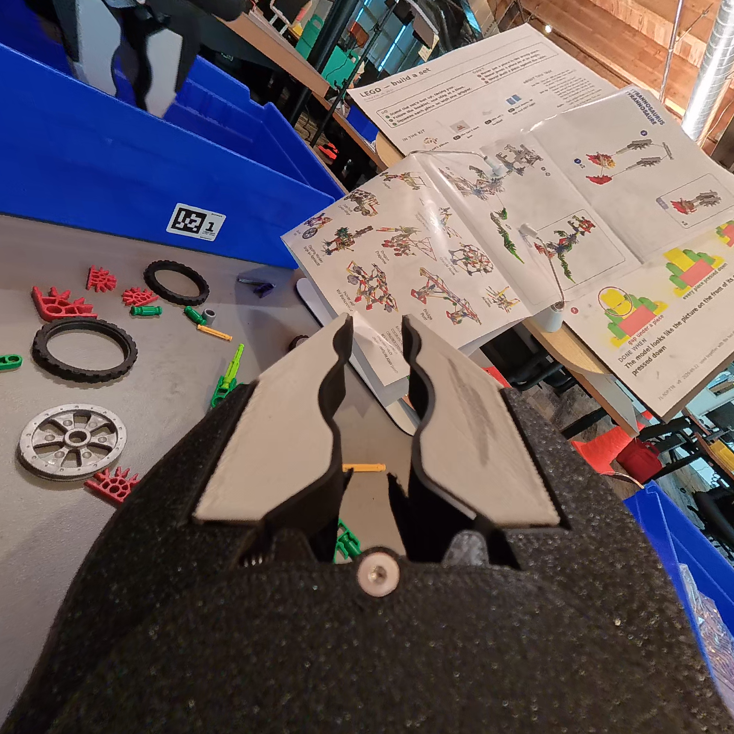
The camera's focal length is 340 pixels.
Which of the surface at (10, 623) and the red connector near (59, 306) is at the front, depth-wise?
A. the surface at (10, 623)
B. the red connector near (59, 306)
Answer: A. the surface at (10, 623)
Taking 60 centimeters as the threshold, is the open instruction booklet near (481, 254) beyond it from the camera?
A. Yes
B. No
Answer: B. No
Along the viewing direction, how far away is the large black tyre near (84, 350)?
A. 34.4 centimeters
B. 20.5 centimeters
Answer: B. 20.5 centimeters
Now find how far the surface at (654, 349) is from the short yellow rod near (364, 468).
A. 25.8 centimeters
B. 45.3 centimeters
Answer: A. 25.8 centimeters
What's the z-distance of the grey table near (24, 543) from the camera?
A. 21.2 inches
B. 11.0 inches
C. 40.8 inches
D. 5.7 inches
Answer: D. 5.7 inches
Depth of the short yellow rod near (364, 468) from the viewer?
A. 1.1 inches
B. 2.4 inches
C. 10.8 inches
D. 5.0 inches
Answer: C. 10.8 inches
